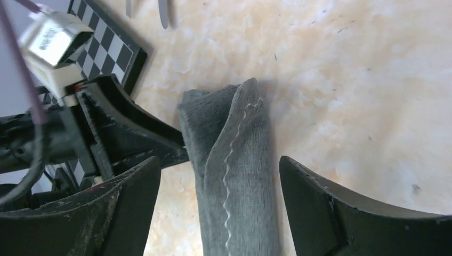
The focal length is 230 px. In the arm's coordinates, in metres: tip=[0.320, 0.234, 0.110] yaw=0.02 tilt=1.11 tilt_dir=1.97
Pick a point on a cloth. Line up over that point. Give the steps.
Cloth: at (223, 116)
Going straight down, the gripper lands at: (278, 160)
Error right in the picture: about -0.038 m
Error up in the picture: about 0.042 m
Picture right, in the arm's axes = (cos(yaw), sin(yaw)) = (cos(0.02), sin(0.02)) = (1.000, 0.020)
Picture up, in the arm's axes = (-sin(yaw), cos(yaw)) = (-0.020, 1.000)
Move = error right * picture right + error up * picture up = -0.038 * (1.000, 0.020) + 0.042 * (-0.020, 1.000) = (-0.039, 0.041) m
New position = tip + move = (0.320, 0.234) + (-0.039, 0.041) = (0.281, 0.275) m
Length of the move = sqrt((-0.039)^2 + 0.041^2) = 0.057 m
Lined up before moving (within 0.02 m)? 0.057 >= 0.02, so no
